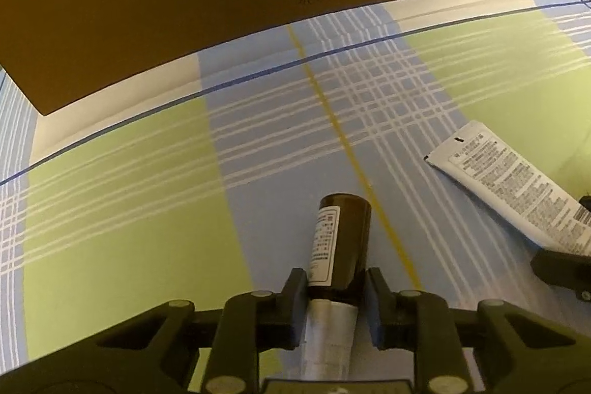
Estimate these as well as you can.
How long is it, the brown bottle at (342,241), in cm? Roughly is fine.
5
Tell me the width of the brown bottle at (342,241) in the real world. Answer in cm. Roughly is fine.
2
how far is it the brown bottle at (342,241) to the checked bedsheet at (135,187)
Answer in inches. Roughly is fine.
5
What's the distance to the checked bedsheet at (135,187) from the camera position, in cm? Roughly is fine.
20
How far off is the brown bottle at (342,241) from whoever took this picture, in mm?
151
